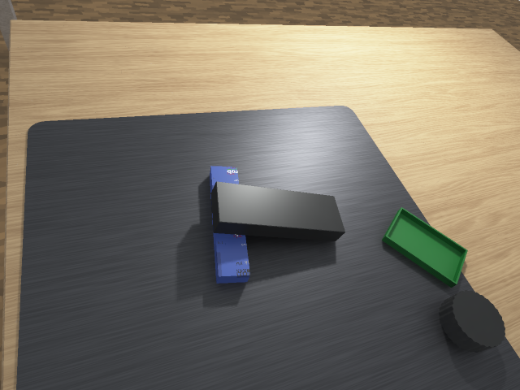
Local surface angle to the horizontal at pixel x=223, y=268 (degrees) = 0
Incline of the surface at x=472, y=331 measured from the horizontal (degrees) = 0
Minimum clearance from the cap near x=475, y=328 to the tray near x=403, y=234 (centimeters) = 1.2
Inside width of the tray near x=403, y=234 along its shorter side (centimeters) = 5.5
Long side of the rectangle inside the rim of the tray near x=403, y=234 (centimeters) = 9.0
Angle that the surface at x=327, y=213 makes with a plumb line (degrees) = 81
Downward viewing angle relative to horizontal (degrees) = 51
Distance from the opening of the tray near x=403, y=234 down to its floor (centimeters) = 0.8
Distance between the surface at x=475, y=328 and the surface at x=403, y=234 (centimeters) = 12.5
